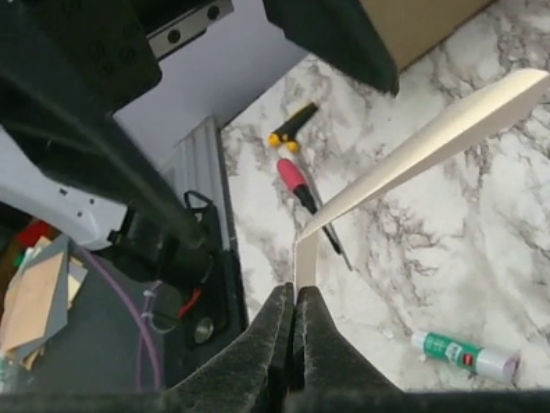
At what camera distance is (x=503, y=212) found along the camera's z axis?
443 mm

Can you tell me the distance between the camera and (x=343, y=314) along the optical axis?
0.512 m

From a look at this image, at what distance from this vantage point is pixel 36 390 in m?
0.866

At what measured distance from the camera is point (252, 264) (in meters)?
0.646

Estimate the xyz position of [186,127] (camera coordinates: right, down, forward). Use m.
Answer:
(-0.141, -0.128, 0.902)

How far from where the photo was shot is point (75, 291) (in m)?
0.923

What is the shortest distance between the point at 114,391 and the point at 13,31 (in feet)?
2.118

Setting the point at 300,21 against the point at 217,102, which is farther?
the point at 217,102

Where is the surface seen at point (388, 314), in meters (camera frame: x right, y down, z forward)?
(0.101, 0.097, 0.477)

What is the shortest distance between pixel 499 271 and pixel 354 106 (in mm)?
297

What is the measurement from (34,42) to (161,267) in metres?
0.496

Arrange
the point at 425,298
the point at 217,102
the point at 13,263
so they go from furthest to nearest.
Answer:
1. the point at 13,263
2. the point at 217,102
3. the point at 425,298

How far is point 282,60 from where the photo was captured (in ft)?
2.724

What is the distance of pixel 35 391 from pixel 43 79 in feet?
2.758

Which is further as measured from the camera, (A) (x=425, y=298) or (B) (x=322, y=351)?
(A) (x=425, y=298)

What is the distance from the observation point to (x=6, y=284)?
2.731m

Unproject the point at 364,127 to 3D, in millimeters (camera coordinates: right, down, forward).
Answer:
(103, -90, 619)

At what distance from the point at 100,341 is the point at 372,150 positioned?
48.8 centimetres

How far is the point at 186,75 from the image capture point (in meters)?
0.838

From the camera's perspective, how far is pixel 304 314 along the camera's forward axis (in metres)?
0.117

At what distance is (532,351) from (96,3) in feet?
1.153

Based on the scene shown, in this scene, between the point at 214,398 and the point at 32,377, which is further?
the point at 32,377

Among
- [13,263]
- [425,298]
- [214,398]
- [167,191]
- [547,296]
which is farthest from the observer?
[13,263]
